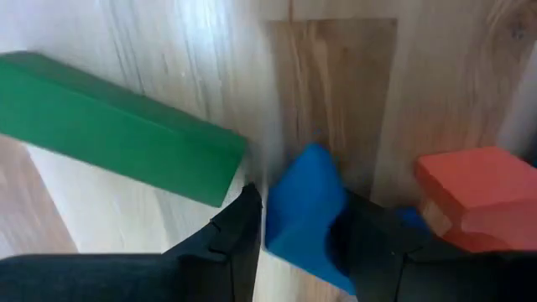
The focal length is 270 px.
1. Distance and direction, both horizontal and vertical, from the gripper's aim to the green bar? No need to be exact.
58 mm to the left and 35 mm up
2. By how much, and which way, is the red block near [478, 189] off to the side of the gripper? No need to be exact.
54 mm to the right
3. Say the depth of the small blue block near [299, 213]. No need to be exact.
88 mm
